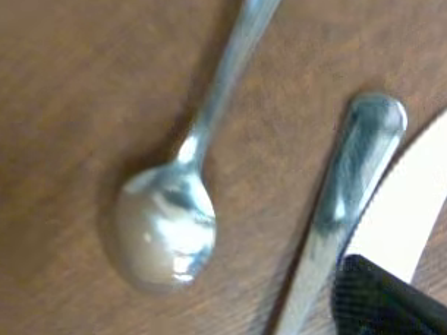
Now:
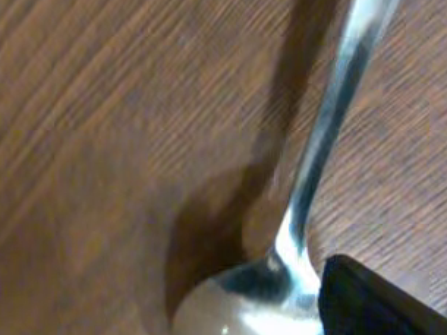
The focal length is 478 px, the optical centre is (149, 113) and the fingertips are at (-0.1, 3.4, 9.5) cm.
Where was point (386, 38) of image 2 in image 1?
[265, 42]
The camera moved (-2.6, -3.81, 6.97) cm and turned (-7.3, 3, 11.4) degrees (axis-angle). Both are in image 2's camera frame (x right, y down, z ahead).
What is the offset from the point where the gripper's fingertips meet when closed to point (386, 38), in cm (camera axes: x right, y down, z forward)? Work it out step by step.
Match in image 1: (265, 42)
Lens distortion: small
With the camera's turn undone = (265, 42) rotated by (7.3, -3, -11.4) degrees = (219, -40)
Disparity in x = 219 - 386 = -167 px
Pixels from centre = 219 - 149 = 70 px
Depth = (focal length · move right - pixels from centre · move ahead) / disparity = (478 · (-2.6) - 70 · 6.97) / (-167) = (-1242.8 - 487.9) / (-167) = -1730.7 / (-167) = 10.4 cm
Right of the camera = (x - centre x) · depth / focal length = (386 - 149) · 10.4 / 478 = 5.2 cm
Down from the camera = (y - centre y) · depth / focal length = (38 - 113) · 10.4 / 478 = -1.6 cm
Offset = (right, down, depth) - fingertips = (5.2, -1.6, 10.4) - (-0.1, 3.4, 9.5) = (5.3, -5.0, 0.9) cm
Would the fingertips close on that exact spot? no
